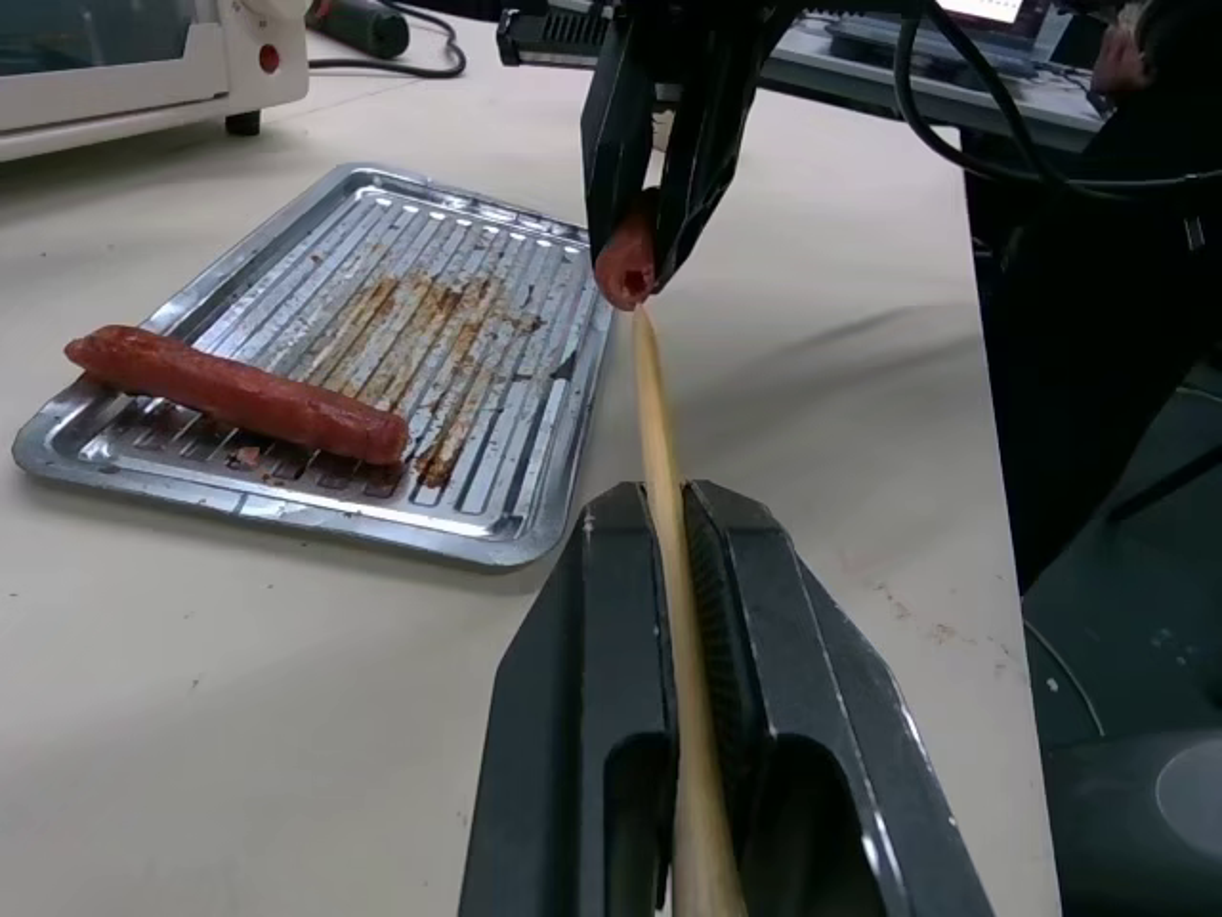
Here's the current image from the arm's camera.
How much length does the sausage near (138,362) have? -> I'd say 9.6 centimeters.
